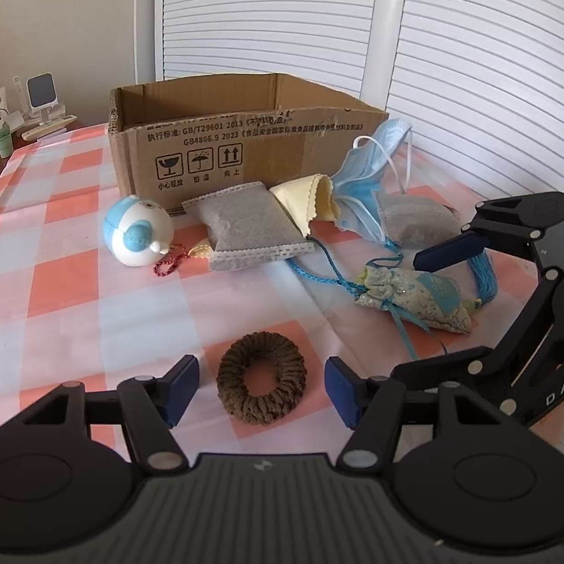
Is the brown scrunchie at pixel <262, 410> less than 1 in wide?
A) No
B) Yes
A

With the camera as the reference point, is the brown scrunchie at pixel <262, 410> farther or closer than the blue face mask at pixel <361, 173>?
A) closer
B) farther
A

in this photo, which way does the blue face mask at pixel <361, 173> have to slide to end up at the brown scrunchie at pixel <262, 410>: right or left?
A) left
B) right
A

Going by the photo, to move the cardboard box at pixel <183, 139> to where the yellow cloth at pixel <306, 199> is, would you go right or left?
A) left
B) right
B

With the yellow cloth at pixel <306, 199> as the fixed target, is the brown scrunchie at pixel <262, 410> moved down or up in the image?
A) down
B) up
B

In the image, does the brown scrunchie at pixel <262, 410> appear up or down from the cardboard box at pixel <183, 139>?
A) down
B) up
A

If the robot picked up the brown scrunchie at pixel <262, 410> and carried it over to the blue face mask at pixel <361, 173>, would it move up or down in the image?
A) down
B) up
B

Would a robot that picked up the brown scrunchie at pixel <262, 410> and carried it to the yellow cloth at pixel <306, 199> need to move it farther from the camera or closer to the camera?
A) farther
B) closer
A

